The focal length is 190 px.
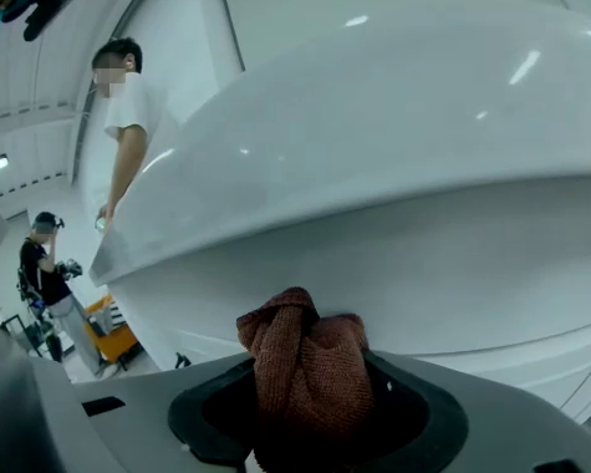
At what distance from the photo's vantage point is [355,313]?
8.2cm

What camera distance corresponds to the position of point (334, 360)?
6.7cm

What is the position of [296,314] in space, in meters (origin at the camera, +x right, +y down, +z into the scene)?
(0.000, 0.037, 0.084)

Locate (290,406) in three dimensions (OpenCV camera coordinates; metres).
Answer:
(-0.003, 0.068, 0.058)

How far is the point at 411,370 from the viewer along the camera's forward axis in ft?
0.186

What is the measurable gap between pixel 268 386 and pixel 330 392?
0.026 metres

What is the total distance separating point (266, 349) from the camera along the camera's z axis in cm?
7.3

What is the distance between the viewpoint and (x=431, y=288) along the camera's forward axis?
0.063 meters

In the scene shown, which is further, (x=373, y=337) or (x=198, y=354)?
(x=198, y=354)

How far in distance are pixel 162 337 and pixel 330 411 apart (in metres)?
0.325

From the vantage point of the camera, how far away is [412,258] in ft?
0.208

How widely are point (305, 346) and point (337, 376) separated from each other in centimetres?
1.9

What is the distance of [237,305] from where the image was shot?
11.9 centimetres

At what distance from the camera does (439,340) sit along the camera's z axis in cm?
6.7

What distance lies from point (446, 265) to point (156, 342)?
0.457 m

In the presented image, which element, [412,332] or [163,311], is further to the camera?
[163,311]

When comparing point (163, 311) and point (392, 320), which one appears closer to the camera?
point (392, 320)

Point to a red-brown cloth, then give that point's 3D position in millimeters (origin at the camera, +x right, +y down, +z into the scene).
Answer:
(309,360), at (5, 53, 70)
